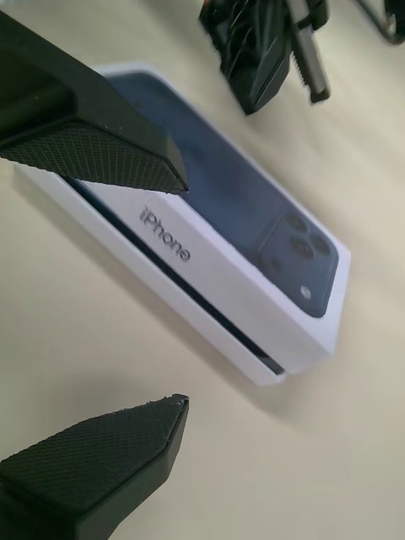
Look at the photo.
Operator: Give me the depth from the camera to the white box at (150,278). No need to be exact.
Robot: The estimated depth of the white box at (150,278) from the camera is 164 millimetres.
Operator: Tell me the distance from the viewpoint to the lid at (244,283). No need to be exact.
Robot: The lid at (244,283) lies at roughly 140 millimetres from the camera.
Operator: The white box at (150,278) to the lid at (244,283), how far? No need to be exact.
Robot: The actual distance between the white box at (150,278) and the lid at (244,283) is close to 49 millimetres.
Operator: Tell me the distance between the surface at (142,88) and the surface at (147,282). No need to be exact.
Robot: The actual distance between the surface at (142,88) and the surface at (147,282) is close to 102 millimetres.
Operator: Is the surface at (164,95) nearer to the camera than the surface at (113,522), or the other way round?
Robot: Between the surface at (164,95) and the surface at (113,522), the nearer to the camera turns out to be the surface at (113,522).
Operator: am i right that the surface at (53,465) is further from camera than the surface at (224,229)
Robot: no
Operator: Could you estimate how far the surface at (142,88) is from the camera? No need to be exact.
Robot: Relative to the camera, the surface at (142,88) sits at a depth of 173 millimetres.
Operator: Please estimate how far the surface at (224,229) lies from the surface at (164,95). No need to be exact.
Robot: Going straight from the surface at (224,229) to the surface at (164,95) covers 88 millimetres.
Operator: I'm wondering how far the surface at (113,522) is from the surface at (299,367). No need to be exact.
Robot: The vector from the surface at (299,367) to the surface at (113,522) has a length of 107 millimetres.
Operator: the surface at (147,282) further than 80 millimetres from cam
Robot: yes
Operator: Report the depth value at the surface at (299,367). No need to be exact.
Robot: The depth of the surface at (299,367) is 151 millimetres.
